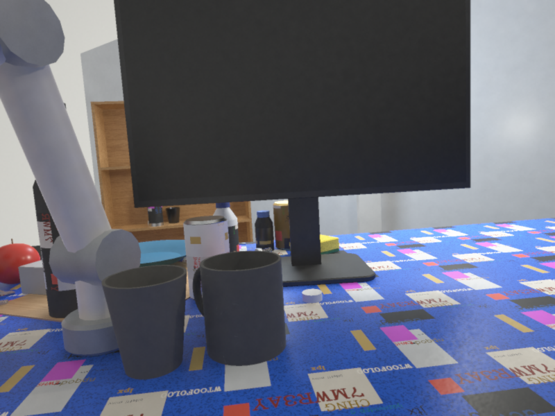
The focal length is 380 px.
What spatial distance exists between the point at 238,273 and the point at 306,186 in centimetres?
34.1

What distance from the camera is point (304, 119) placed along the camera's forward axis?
0.68 meters

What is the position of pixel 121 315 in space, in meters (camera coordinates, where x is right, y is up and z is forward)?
(-0.145, -0.100, 0.358)

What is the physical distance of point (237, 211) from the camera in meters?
2.06

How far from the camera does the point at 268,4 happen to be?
65.3 centimetres

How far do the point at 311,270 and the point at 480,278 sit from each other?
271 mm

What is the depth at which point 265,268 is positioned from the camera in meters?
0.39

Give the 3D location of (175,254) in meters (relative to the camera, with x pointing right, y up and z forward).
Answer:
(-0.236, -0.108, 0.885)

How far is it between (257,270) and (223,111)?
0.38 metres

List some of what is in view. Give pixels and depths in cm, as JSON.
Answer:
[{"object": "monitor", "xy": [295, 107], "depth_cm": 67.3}, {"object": "cup", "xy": [148, 317], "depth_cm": 35.8}, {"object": "cap", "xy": [312, 295], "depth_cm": 54.7}, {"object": "bottle", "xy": [264, 230], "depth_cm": 88.4}]

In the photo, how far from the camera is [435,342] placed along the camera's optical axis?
412mm

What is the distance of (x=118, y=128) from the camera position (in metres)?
1.91

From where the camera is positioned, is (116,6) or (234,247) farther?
(234,247)

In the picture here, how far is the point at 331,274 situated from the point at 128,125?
17.11 inches

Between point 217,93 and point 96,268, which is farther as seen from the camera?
point 217,93

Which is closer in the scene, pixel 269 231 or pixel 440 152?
pixel 440 152

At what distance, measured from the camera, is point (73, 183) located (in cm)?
39.7

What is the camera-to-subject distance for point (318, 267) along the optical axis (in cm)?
69.7
